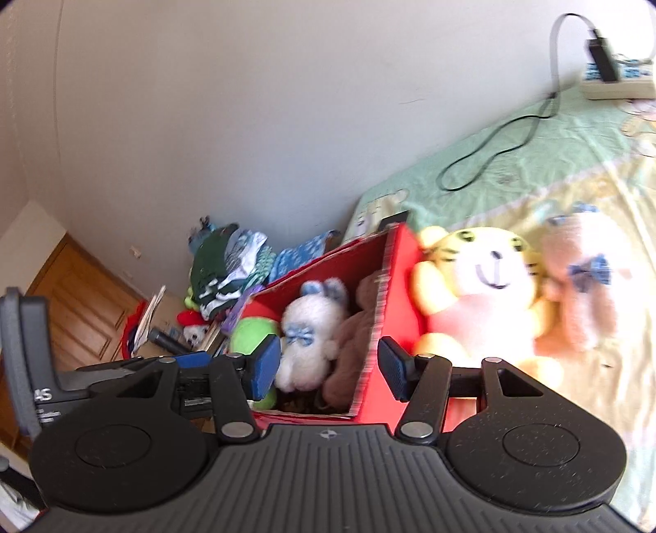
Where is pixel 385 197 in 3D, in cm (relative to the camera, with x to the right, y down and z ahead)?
(12.2, -14.9, 64.7)

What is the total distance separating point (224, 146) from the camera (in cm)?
77.7

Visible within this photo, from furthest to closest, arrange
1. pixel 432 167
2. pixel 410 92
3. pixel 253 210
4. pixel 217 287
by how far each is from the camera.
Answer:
pixel 253 210
pixel 217 287
pixel 432 167
pixel 410 92

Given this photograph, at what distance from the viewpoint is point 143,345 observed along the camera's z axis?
1064 mm

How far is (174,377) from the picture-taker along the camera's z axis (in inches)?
2.93

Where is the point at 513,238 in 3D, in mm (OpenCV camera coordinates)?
(177, -26, 255)

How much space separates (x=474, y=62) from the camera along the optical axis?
41.9cm

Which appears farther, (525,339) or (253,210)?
(253,210)

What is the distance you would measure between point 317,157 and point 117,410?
0.732 meters

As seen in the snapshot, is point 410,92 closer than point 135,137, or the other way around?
point 410,92

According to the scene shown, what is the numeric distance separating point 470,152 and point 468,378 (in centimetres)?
53.4

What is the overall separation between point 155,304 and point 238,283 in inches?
25.67

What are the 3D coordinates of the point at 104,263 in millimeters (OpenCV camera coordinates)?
(-1894, -24, 2059)

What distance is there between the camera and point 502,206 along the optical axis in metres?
0.367

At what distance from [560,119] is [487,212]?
0.753 ft

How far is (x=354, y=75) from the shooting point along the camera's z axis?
0.525m

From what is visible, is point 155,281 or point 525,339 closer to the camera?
point 525,339

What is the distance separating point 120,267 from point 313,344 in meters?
2.260

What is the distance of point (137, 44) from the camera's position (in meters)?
0.538

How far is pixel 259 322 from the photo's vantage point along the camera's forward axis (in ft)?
1.320

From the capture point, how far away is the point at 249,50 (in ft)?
1.735

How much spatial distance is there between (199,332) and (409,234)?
3.297ft

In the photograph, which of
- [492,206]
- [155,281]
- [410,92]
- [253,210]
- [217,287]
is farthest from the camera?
[155,281]
